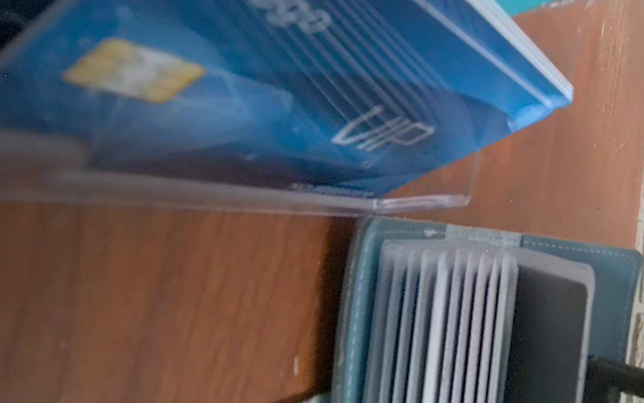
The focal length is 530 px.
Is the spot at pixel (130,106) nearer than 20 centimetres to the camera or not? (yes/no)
yes

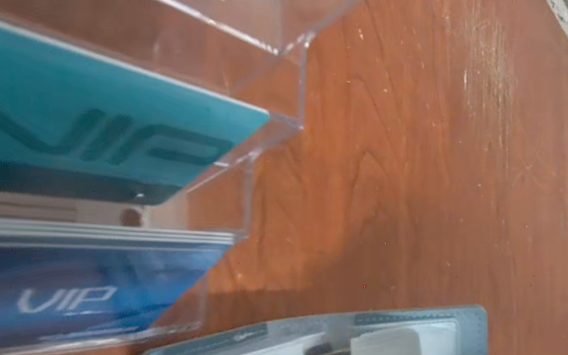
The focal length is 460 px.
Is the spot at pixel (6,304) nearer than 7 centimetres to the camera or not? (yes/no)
no

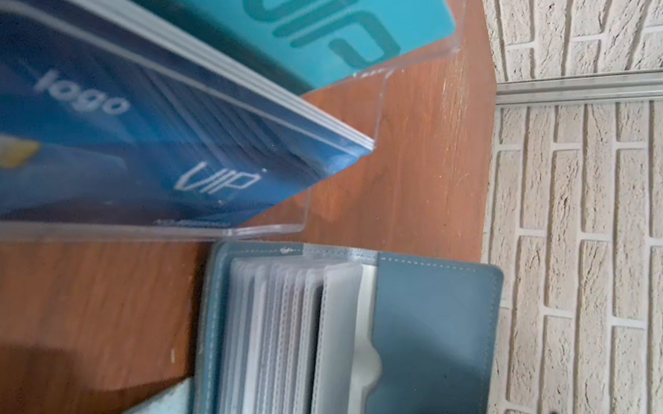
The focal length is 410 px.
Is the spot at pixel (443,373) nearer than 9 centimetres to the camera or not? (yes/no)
no

